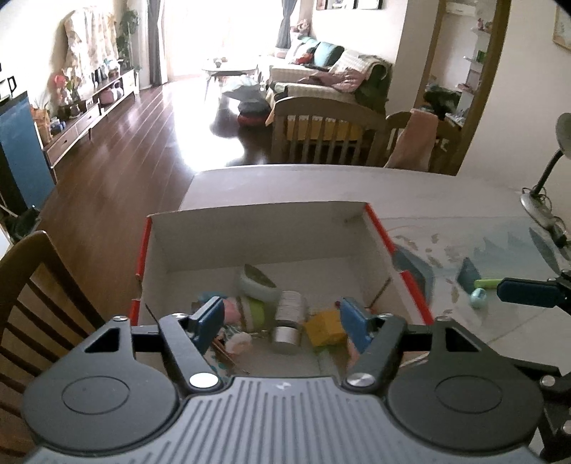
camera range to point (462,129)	231 centimetres
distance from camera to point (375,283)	33 centimetres
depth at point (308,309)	32 centimetres
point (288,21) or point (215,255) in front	point (215,255)
